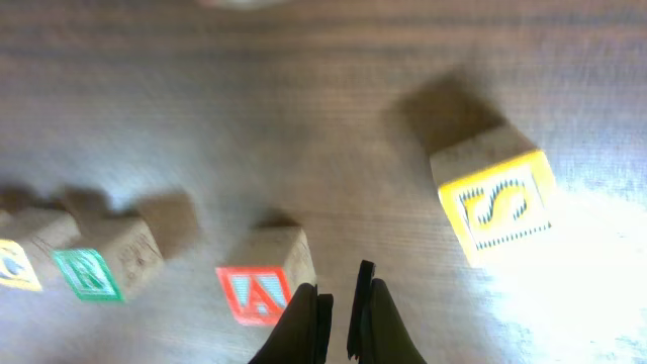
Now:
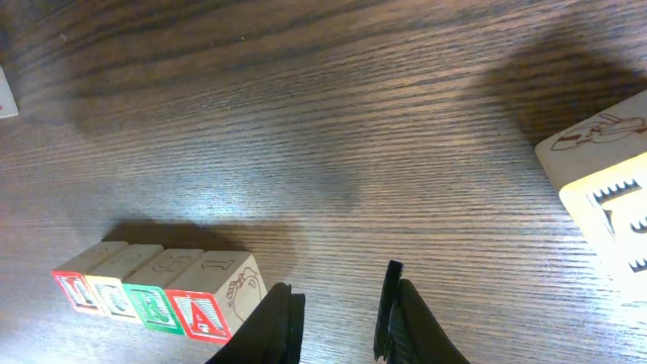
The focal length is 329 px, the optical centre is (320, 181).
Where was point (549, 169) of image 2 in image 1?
[435, 175]
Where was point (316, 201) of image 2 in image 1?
[254, 185]
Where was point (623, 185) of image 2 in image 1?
[475, 190]
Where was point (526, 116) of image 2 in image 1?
[425, 134]
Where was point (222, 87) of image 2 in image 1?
[173, 71]
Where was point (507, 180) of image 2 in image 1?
[409, 181]
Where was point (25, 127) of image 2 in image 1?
out of view
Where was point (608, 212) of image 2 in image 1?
[466, 208]
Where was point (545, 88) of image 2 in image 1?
[440, 114]
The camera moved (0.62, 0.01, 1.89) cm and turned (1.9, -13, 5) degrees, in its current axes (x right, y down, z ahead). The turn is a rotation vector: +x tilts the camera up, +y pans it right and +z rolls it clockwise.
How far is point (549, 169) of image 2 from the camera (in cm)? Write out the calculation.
In image 1: (435, 175)
Lens distortion: small
Corrected for the turn = (435, 175) rotated by (-1.9, 13, -5) degrees = (527, 171)
Disparity in x = 527 - 549 = -22 px
Pixels from centre = 527 - 320 = 207 px
Depth = (focal length * move right - pixels from centre * move ahead) / disparity = (329 * 0.62 - 207 * 1.89) / (-22) = (203.98 - 391.23) / (-22) = -187.25 / (-22) = 8.5 cm
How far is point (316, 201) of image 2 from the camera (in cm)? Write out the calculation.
In image 1: (254, 185)
Lens distortion: small
Corrected for the turn = (254, 185) rotated by (-1.9, 13, -5) degrees = (330, 198)
Disparity in x = 330 - 316 = 14 px
Pixels from centre = 330 - 320 = 10 px
Depth = (focal length * move right - pixels from centre * move ahead) / disparity = (329 * 0.62 - 10 * 1.89) / 14 = (203.98 - 18.9) / 14 = 185.08 / 14 = 13.2 cm
